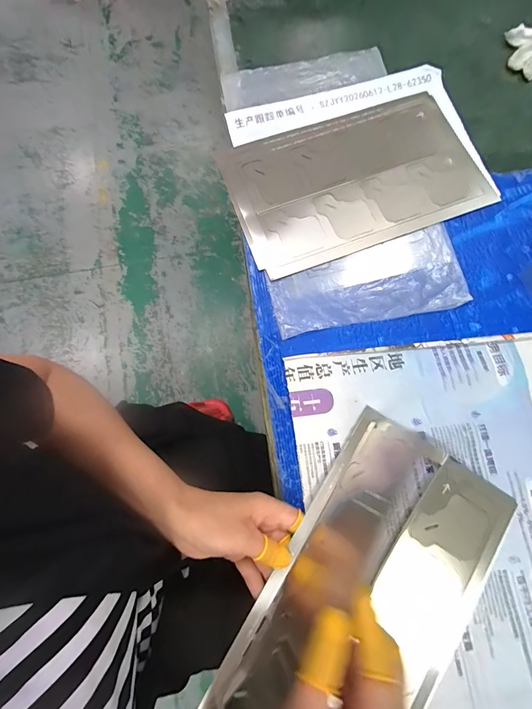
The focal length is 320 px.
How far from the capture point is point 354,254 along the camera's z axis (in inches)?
14.90

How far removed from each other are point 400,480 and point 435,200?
329 mm

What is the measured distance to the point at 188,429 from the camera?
51.3cm

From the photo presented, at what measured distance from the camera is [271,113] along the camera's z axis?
16.66 inches

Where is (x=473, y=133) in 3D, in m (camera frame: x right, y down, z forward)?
(0.273, -0.292, 0.425)

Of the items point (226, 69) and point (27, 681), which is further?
point (226, 69)

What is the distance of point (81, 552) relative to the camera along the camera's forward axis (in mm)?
193

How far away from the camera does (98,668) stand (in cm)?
18.3

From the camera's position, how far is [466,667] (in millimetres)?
290

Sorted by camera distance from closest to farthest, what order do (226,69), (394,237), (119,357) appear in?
(394,237), (226,69), (119,357)

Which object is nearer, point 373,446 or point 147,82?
point 373,446

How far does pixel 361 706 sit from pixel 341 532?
132 millimetres

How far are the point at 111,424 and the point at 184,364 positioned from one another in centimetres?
83.0

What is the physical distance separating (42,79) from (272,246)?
179.8cm

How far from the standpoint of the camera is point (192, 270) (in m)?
1.225

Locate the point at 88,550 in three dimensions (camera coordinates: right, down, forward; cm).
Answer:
(-10.9, 12.0, 19.7)

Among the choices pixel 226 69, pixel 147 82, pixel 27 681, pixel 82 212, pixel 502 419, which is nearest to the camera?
pixel 27 681

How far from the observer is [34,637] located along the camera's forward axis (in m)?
0.164

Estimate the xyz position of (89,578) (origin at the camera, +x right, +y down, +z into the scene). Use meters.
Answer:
(-0.106, 0.134, 0.193)

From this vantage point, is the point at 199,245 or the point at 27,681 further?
the point at 199,245

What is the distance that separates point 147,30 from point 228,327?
60.41 inches

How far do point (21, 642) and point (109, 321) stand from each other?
113.6 centimetres

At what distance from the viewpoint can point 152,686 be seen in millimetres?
420
